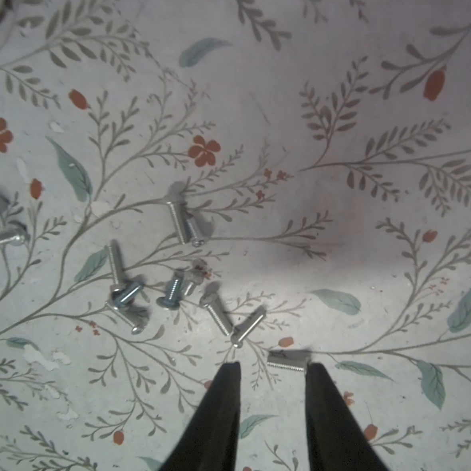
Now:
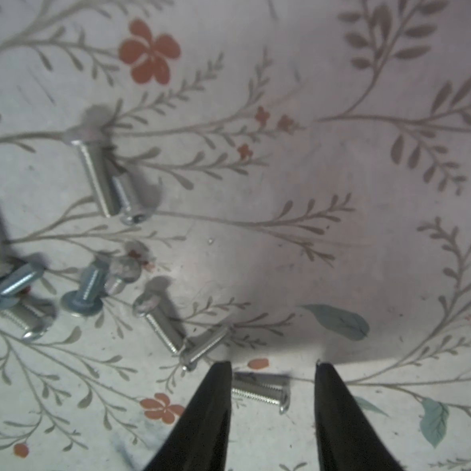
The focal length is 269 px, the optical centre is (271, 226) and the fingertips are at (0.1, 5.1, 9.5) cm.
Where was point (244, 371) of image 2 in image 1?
[276, 349]
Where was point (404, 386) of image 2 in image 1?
[398, 351]
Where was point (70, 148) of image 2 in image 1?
[162, 207]
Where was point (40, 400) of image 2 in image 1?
[134, 389]
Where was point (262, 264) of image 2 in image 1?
[279, 264]
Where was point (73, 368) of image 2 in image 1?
[158, 359]
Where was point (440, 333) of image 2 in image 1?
[414, 302]
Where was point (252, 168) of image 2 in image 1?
[265, 204]
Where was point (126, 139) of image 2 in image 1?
[192, 197]
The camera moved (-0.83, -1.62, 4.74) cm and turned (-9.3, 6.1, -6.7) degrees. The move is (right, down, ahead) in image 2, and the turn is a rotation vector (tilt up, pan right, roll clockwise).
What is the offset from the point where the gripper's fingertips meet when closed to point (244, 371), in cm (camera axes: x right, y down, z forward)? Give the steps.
Same point in image 1: (276, 349)
Lens distortion: small
With the camera's turn undone = (276, 349) rotated by (9.3, -6.1, 6.7) degrees = (237, 298)
Shift in y = 298 − 371 = -73 px
Pixels from centre = 298 − 226 = 72 px
Depth = (focal length × move down − pixels from centre × move ahead) ÷ shift = (269 × (-1.62) − 72 × 4.74) ÷ (-73) = (-435.78 − 341.28) ÷ (-73) = -777.06 ÷ (-73) = 10.6 cm
Right of the camera ≈ -1.1 cm
Down from the camera ≈ 5.3 cm
From the fingertips = (right, down, depth) − fingertips = (-1.1, 5.3, 10.6) − (0.1, 5.1, 9.5) = (-1.2, 0.2, 1.1) cm
Would closing now pinch that exact spot? maybe
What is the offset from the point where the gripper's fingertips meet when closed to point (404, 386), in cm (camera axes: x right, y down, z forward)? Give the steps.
Same point in image 1: (398, 351)
Lens distortion: small
With the camera's turn undone = (398, 351) rotated by (9.3, -6.1, 6.7) degrees = (347, 308)
Shift in y = 308 − 386 = -78 px
Pixels from centre = 308 − 226 = 82 px
Depth = (focal length × move down − pixels from centre × move ahead) ÷ shift = (269 × (-1.62) − 82 × 4.74) ÷ (-78) = (-435.78 − 388.68) ÷ (-78) = -824.46 ÷ (-78) = 10.6 cm
Right of the camera ≈ 5.3 cm
Down from the camera ≈ 5.9 cm
From the fingertips = (right, down, depth) − fingertips = (5.3, 5.9, 10.6) − (0.1, 5.1, 9.5) = (5.2, 0.8, 1.1) cm
Would closing now pinch that exact spot? no
